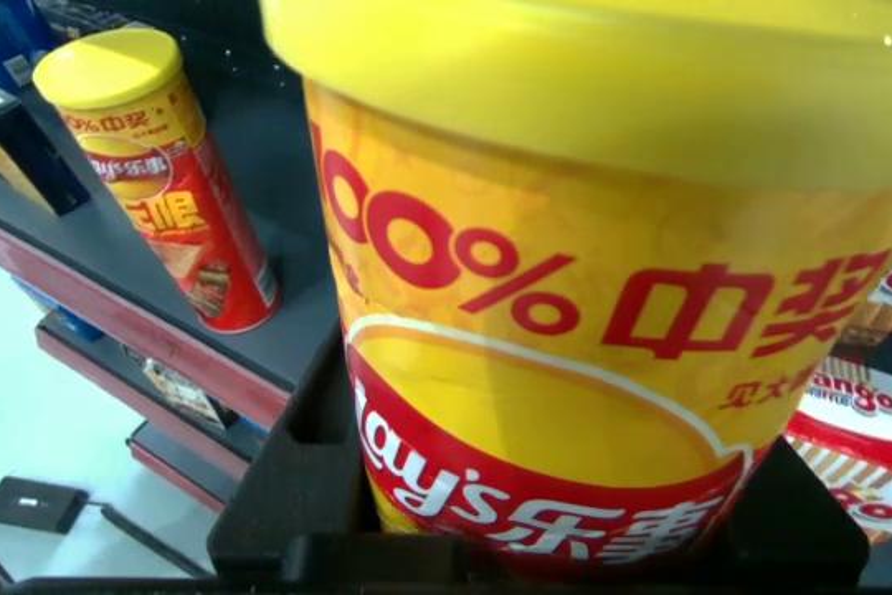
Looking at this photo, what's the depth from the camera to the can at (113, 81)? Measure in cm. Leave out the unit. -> 26.9
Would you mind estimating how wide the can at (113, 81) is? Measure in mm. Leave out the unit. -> 66
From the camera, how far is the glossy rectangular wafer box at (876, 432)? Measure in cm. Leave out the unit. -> 21.2
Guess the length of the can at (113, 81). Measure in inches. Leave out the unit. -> 8.7
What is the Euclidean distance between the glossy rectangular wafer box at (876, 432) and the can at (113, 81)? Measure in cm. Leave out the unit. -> 38.2
